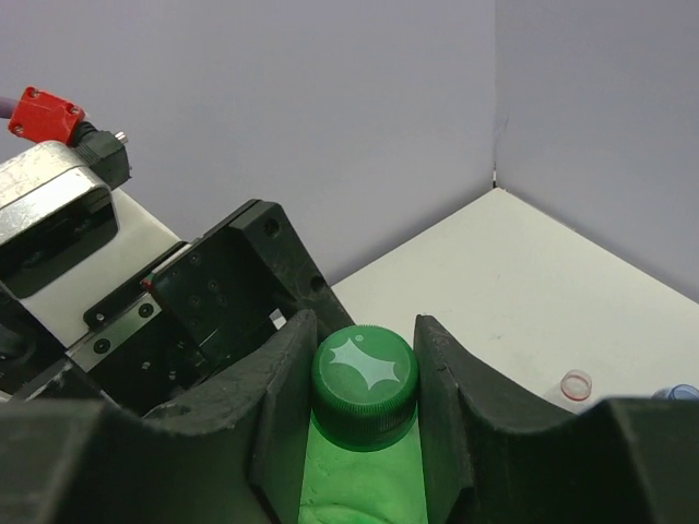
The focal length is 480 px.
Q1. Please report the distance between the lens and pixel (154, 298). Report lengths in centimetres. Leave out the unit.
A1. 18.9

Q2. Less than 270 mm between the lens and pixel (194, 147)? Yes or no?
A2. No

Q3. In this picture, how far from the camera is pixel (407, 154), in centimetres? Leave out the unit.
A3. 84.8

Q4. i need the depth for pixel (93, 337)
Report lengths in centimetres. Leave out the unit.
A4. 17.8

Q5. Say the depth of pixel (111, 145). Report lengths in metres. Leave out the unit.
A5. 0.162

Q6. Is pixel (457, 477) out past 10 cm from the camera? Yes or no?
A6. No

